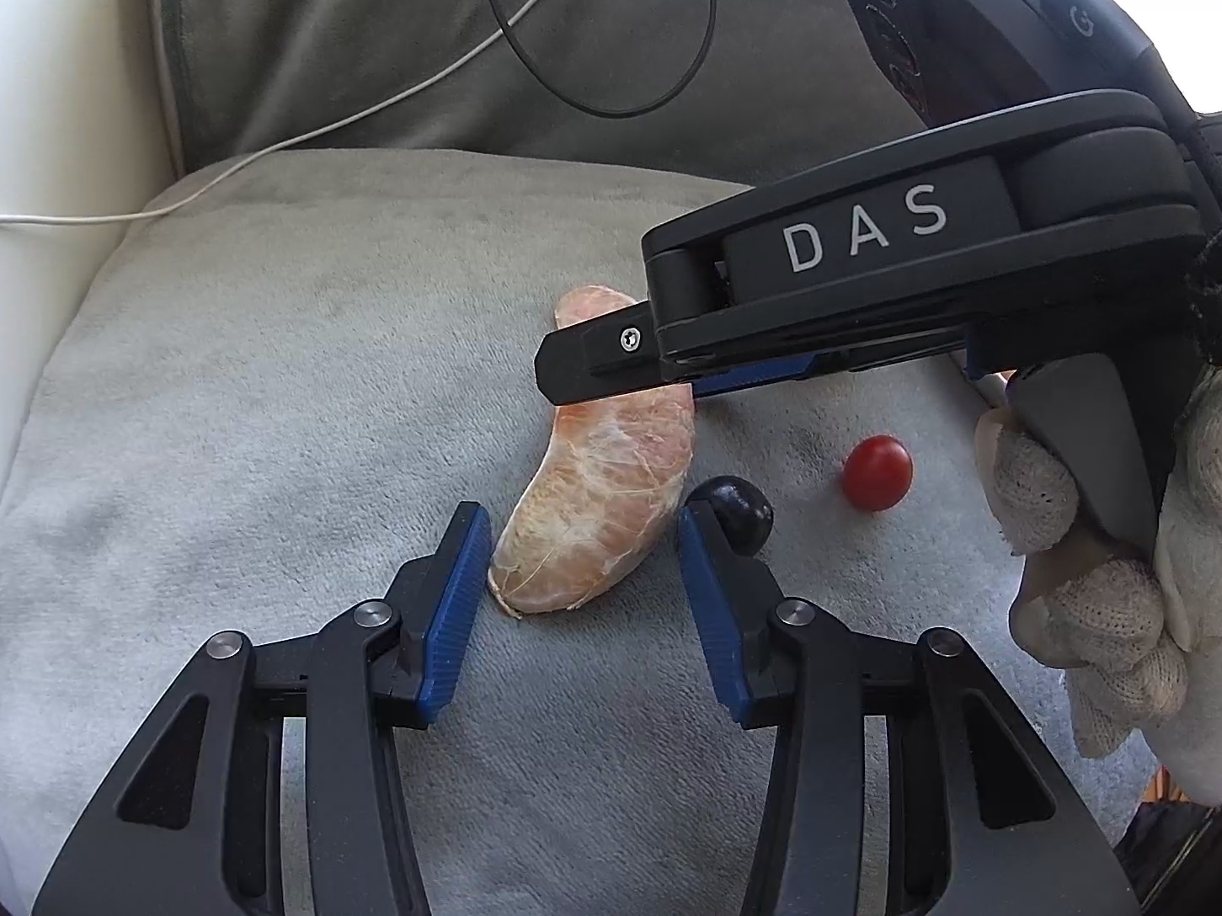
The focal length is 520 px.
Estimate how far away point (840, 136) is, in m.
0.28
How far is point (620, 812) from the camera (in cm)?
8.4
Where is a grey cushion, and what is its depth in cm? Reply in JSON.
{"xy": [258, 412], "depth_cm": 12.8}
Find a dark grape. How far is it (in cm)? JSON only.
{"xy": [734, 513], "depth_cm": 12.6}
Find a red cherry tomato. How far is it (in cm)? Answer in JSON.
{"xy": [877, 472], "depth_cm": 14.1}
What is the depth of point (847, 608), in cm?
12.9
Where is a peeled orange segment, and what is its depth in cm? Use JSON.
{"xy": [604, 496], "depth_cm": 11.8}
